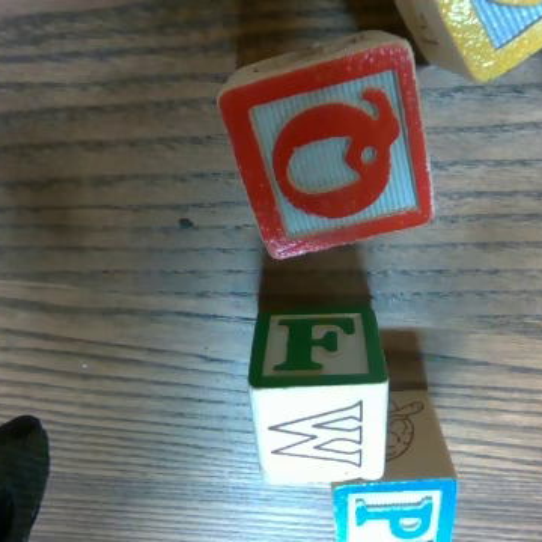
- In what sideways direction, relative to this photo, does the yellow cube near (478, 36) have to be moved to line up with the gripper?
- left
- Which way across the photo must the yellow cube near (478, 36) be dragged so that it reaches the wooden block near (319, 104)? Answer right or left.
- left
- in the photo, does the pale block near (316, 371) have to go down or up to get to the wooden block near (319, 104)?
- up
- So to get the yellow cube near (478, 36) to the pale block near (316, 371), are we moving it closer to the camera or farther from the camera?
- farther
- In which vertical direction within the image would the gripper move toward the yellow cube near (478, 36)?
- up
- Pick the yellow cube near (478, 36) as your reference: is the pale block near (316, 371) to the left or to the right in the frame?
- left
